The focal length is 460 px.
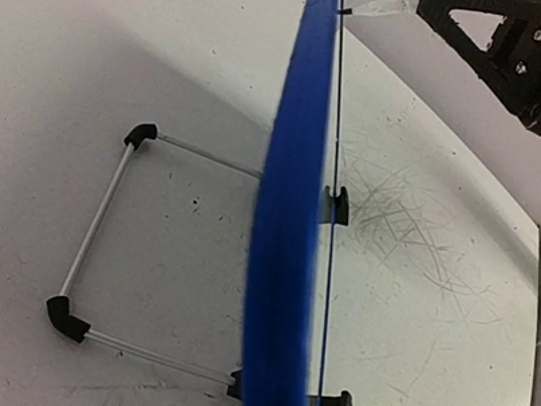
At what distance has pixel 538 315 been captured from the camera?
479 millimetres

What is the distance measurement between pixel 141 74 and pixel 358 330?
259 millimetres

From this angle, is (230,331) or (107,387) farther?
(230,331)

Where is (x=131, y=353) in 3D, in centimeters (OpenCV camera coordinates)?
(-7.1, 7.5, 21.6)

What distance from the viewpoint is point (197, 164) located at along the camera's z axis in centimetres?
32.5

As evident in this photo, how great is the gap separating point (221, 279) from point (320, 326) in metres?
0.075

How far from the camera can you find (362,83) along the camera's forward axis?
579 mm

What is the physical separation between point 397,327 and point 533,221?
475 millimetres

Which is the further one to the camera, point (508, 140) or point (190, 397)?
point (508, 140)

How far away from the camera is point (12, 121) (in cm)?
25.9

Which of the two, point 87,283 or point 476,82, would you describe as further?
point 476,82

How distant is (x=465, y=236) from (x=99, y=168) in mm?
392

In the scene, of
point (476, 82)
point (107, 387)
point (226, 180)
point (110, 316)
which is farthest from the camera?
point (476, 82)

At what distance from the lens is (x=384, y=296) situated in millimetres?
346

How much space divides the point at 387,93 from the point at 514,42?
1.292 ft

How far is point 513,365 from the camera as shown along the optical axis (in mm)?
386

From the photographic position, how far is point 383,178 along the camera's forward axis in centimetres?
45.6

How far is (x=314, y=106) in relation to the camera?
5.8 cm

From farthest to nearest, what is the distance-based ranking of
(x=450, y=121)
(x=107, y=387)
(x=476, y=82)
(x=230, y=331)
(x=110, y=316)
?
(x=450, y=121)
(x=476, y=82)
(x=230, y=331)
(x=110, y=316)
(x=107, y=387)

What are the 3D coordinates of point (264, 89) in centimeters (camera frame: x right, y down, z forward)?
(-0.6, -11.1, 43.6)

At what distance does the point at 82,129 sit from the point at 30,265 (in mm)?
109

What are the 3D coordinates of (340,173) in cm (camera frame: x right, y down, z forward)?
(6.5, -2.7, 41.6)

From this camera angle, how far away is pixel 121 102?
32.0 centimetres
